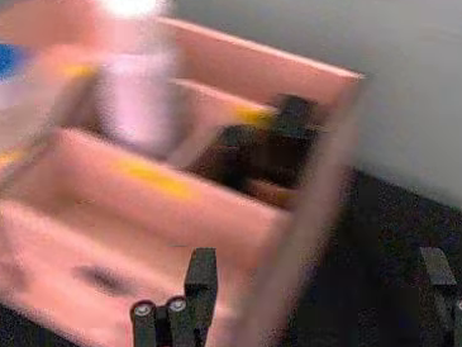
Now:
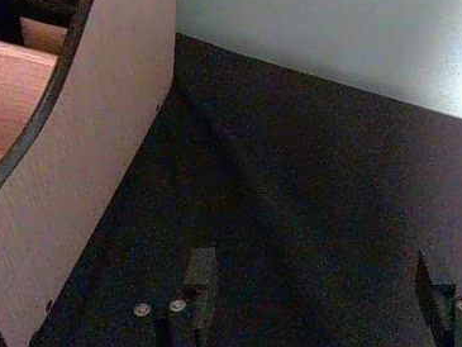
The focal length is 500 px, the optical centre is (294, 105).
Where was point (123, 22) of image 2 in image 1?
[322, 180]
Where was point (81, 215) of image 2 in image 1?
[279, 318]
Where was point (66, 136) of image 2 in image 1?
[284, 265]
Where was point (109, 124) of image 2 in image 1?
[304, 251]
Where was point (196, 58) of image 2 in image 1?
[360, 188]
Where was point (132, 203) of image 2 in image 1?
[310, 310]
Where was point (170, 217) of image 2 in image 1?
[339, 326]
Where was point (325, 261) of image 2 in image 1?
out of view
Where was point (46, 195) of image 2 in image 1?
[269, 307]
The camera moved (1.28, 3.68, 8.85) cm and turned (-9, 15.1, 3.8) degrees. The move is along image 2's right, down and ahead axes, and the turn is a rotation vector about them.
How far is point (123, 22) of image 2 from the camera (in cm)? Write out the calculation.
In image 1: (322, 180)
Lens distortion: small
With the camera's turn undone = (322, 180) rotated by (9, -15.1, -3.8) degrees = (191, 104)
Disparity in y = 104 - 22 = 82 px
Pixels from centre = 104 - 105 = -1 px
Depth = (focal length · move down - pixels from centre · move ahead) / disparity = (500 · 3.68 - (-1) · 8.85) / 82 = (1840 - (-8.85)) / 82 = 1848.85 / 82 = 22.5 cm
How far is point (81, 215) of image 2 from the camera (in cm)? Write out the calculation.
In image 1: (279, 318)
Lens distortion: small
With the camera's turn undone = (279, 318) rotated by (9, -15.1, -3.8) degrees = (159, 241)
Disparity in x = 159 - 81 = 78 px
Pixels from centre = 159 - 294 = -135 px
Depth = (focal length · move right - pixels from centre · move ahead) / disparity = (500 · 1.28 - (-135) · 8.85) / 78 = (640 - (-1194.75)) / 78 = 1834.75 / 78 = 23.5 cm
